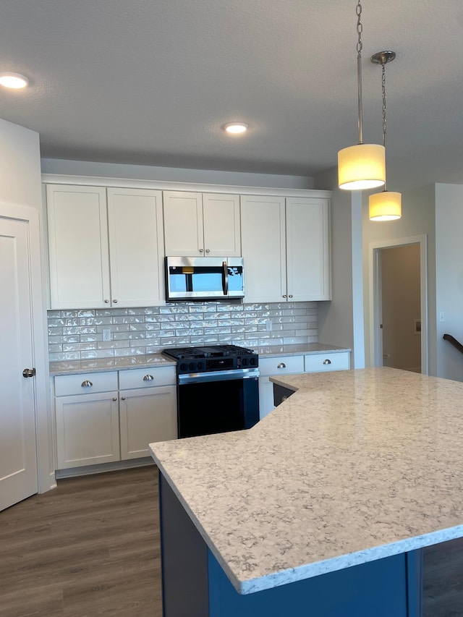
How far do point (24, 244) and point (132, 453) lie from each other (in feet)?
5.95

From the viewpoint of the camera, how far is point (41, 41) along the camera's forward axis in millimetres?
2201

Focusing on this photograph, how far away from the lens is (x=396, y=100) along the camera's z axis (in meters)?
2.97

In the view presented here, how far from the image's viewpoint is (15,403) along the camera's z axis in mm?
3275

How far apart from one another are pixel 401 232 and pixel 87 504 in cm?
471

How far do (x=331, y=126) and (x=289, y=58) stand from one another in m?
1.10

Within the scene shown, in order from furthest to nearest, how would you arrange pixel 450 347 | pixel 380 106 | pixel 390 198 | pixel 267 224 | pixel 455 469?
pixel 450 347 → pixel 267 224 → pixel 380 106 → pixel 390 198 → pixel 455 469

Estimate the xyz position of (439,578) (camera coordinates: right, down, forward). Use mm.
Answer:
(1018, 1321, 2322)

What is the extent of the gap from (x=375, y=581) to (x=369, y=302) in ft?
18.2

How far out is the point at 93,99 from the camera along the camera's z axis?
9.33 ft

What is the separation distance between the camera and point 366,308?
21.9 feet

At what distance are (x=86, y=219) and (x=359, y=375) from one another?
2457mm

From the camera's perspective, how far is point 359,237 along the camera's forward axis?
443 centimetres

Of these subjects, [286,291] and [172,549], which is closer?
[172,549]

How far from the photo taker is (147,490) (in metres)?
3.49

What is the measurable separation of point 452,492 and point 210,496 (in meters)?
0.64

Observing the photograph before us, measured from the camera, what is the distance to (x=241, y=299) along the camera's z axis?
4414mm

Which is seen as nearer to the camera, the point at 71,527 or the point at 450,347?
the point at 71,527

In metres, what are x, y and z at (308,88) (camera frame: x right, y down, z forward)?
(0.45, -1.28, 2.76)

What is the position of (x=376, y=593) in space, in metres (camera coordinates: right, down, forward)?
(0.42, 0.82, 1.36)

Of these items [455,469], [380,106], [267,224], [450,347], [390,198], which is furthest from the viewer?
[450,347]

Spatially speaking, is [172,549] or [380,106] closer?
[172,549]

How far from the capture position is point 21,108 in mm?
2975
